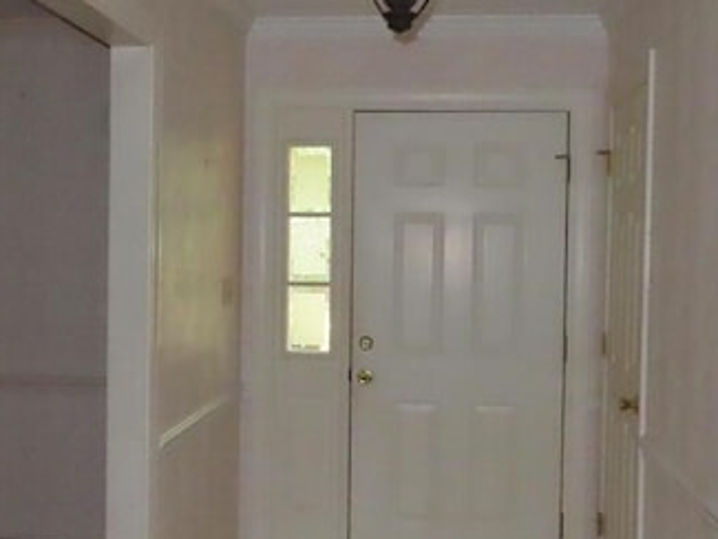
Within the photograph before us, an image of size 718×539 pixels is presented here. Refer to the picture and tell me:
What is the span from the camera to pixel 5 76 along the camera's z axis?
177 inches

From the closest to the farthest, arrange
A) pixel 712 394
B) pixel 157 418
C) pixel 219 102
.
pixel 712 394 → pixel 157 418 → pixel 219 102

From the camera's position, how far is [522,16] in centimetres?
416

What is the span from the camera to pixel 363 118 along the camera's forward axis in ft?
14.1

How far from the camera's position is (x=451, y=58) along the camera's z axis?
4261 millimetres

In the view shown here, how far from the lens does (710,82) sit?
2583 millimetres

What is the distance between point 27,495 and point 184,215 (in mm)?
1880

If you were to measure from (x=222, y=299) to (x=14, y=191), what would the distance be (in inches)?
47.6

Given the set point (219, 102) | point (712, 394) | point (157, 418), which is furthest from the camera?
point (219, 102)

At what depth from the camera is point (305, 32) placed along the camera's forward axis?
4.30 m

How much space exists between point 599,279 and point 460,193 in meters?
0.66

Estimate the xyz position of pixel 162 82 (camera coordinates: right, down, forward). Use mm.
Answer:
(-574, -544, 3036)

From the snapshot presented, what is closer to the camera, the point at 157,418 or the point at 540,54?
the point at 157,418

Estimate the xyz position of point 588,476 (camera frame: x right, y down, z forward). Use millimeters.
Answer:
(940, 846, 4277)

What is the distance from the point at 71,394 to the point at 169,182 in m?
1.72

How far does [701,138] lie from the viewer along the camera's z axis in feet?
8.68

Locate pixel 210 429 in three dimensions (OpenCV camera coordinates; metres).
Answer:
(-0.54, 0.59, 3.80)

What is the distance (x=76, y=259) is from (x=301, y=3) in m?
1.48

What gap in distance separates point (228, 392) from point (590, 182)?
168 cm

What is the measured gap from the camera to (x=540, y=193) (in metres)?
4.24

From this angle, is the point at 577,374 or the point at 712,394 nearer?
the point at 712,394

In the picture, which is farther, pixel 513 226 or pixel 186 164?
pixel 513 226

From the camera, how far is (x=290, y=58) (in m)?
4.32
